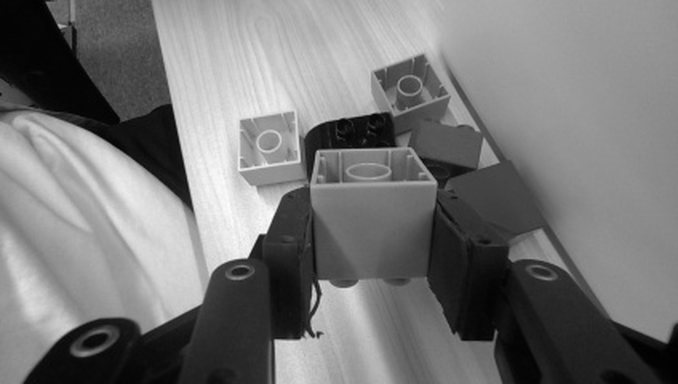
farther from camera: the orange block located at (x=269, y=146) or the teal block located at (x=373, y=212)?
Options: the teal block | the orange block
the orange block
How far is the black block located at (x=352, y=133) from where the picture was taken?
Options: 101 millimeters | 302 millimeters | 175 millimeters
175 millimeters
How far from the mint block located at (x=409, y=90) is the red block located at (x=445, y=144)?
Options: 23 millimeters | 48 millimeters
48 millimeters
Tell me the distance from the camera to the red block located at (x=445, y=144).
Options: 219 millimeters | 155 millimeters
155 millimeters
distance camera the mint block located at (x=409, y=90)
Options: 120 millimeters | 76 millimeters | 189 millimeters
189 millimeters
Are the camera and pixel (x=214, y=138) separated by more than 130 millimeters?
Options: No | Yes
Yes
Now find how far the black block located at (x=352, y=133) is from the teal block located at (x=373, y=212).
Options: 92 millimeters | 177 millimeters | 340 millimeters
92 millimeters
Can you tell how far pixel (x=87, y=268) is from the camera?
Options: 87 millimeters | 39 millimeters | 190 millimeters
190 millimeters
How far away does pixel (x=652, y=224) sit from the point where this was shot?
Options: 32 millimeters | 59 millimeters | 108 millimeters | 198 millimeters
108 millimeters
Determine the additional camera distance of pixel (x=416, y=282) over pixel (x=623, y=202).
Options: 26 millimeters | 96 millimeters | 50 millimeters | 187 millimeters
50 millimeters
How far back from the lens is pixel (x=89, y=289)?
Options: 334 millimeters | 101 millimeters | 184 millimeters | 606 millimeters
184 millimeters
